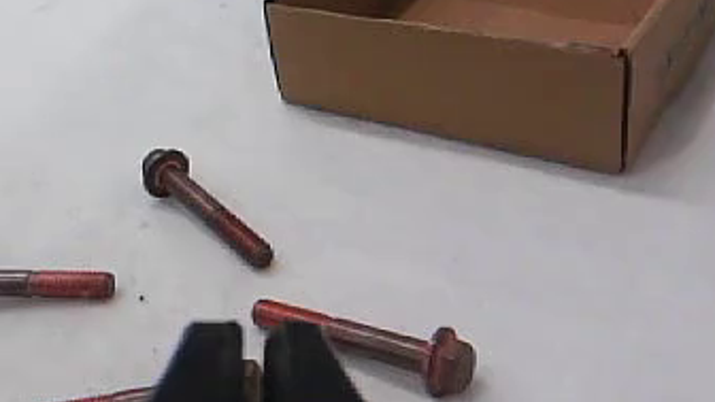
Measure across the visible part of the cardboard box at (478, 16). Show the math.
Physical size ≈ 18.2 cm
Edge pixels: (266, 2), (712, 33)
Size in pixels = √((712 - 266)² + (33 - 2)²) = 447 px
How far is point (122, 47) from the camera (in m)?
0.520
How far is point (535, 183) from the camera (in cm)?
37.7
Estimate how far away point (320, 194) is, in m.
0.393
